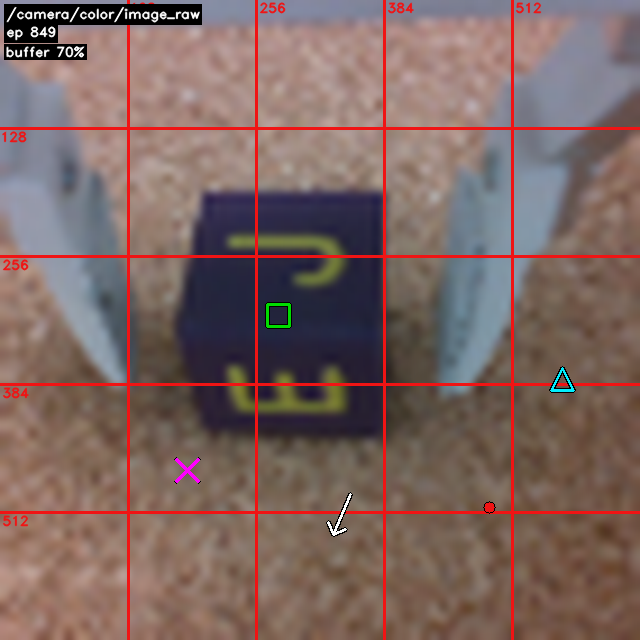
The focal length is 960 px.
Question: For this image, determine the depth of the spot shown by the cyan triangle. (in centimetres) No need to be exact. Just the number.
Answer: 20

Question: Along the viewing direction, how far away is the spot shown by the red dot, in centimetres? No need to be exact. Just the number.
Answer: 18

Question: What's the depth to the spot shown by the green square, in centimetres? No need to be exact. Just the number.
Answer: 17

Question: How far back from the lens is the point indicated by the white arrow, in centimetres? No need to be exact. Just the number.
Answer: 18

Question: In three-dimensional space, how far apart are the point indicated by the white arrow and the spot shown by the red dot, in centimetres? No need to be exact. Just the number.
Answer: 3

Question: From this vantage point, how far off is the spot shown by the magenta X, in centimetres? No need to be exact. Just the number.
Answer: 19

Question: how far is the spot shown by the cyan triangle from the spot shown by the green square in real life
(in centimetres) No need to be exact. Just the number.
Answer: 7

